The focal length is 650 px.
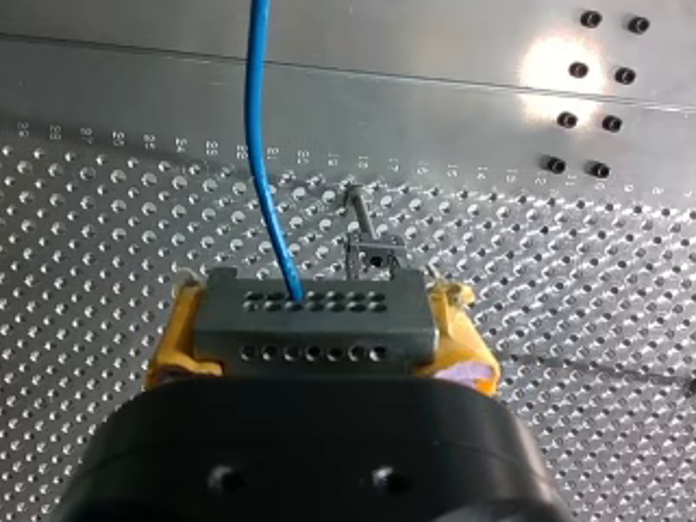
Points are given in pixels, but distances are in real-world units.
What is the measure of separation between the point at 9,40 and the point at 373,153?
247 millimetres

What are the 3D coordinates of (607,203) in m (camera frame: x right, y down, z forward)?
(0.183, -0.040, 0.474)

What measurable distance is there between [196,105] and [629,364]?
37.8 cm

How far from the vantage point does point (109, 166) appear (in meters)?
0.448

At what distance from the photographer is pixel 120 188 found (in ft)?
1.487

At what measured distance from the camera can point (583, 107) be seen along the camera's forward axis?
0.450m

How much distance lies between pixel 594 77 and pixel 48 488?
52.7 centimetres

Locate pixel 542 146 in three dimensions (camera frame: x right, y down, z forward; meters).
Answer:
(0.133, -0.078, 0.458)

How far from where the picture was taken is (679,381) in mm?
526

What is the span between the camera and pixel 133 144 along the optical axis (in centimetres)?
44.4

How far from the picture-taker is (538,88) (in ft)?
1.459

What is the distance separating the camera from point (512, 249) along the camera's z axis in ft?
1.584

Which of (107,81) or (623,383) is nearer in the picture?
(107,81)

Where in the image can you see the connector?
[312, 316]

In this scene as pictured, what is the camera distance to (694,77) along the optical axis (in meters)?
0.445

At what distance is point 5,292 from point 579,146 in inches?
16.73
